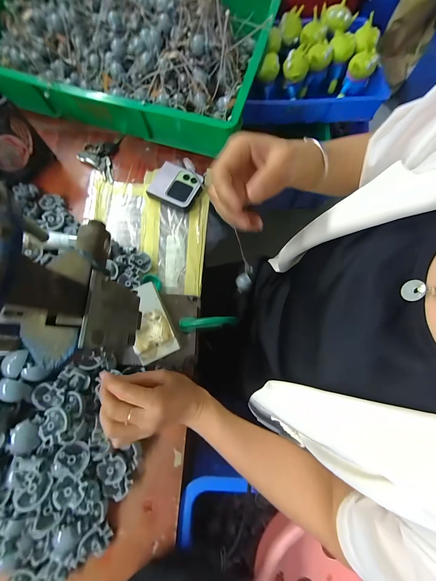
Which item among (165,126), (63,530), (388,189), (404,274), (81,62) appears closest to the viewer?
(404,274)

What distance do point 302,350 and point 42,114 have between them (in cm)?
69.5

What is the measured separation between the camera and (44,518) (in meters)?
0.273

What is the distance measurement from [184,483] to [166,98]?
64.0cm

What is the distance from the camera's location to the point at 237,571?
417 mm

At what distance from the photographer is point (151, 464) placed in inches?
13.24

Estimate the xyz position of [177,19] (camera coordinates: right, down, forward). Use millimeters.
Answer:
(-74, -494, 403)

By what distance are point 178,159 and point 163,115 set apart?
0.081m

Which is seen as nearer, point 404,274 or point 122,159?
point 404,274

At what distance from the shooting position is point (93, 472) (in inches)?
12.40

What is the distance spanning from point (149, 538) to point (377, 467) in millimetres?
334

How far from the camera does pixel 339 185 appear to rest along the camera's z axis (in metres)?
0.343

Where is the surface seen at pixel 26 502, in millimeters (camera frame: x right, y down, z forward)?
(-225, 248, 266)

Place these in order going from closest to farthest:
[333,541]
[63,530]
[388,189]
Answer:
1. [388,189]
2. [333,541]
3. [63,530]

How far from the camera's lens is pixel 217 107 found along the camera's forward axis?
1.420 ft

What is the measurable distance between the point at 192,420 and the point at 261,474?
10.3 cm

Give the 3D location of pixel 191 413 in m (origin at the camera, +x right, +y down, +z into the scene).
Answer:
(-0.035, 0.160, 0.296)

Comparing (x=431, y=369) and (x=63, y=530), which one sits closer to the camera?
(x=431, y=369)

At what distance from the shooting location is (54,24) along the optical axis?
435 mm

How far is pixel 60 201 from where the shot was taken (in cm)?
41.9

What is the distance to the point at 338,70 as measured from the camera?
74.4 cm

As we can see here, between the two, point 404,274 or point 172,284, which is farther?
point 172,284

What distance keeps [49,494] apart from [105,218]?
1.368ft
